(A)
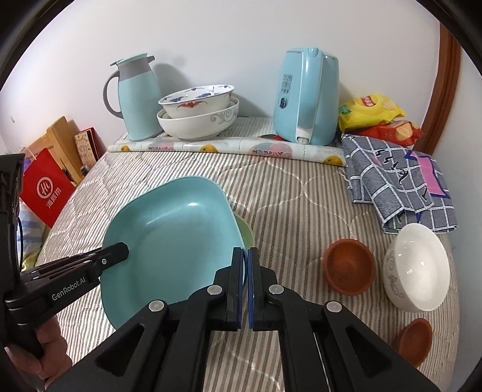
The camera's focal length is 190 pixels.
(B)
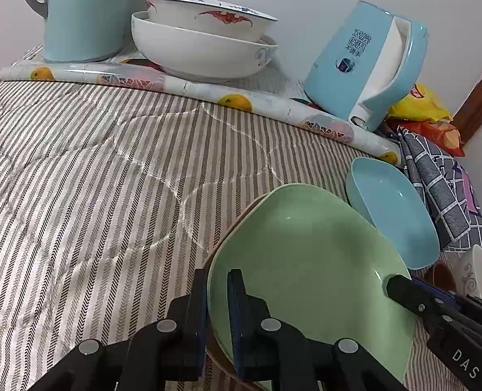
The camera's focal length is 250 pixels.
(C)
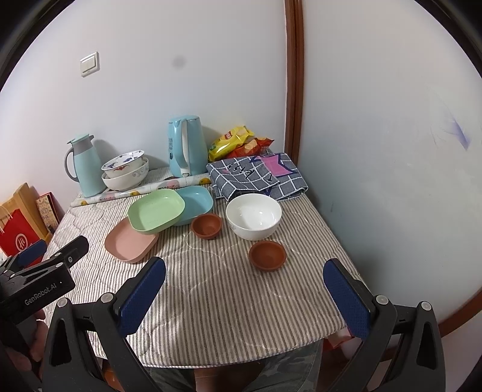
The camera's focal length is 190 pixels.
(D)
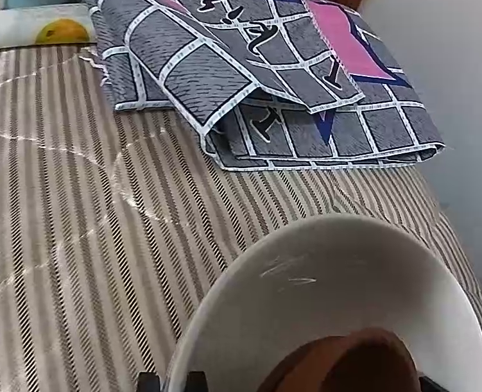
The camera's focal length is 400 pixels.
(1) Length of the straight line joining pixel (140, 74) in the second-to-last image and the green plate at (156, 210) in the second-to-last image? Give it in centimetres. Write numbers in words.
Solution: fifty-three centimetres
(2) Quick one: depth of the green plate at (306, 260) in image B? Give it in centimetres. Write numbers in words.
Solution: eighteen centimetres
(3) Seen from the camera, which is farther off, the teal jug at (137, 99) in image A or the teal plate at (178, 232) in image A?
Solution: the teal jug
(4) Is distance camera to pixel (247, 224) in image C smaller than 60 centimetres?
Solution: yes
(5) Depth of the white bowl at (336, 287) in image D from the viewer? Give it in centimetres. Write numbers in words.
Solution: fourteen centimetres
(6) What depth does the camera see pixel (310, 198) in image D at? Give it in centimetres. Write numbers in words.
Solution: twenty-five centimetres
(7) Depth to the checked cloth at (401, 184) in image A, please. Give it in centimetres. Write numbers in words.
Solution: twenty-four centimetres
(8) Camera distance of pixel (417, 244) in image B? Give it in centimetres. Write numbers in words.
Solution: twenty-five centimetres
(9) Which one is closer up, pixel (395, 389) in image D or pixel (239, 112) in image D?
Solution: pixel (395, 389) in image D
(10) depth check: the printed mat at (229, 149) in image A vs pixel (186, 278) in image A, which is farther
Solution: the printed mat at (229, 149) in image A
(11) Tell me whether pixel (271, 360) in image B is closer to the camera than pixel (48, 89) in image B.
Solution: yes
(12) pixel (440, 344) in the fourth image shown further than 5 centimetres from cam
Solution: yes
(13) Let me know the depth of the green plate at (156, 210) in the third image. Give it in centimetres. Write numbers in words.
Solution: forty-five centimetres
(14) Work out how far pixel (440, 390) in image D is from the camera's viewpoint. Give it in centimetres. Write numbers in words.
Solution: twelve centimetres
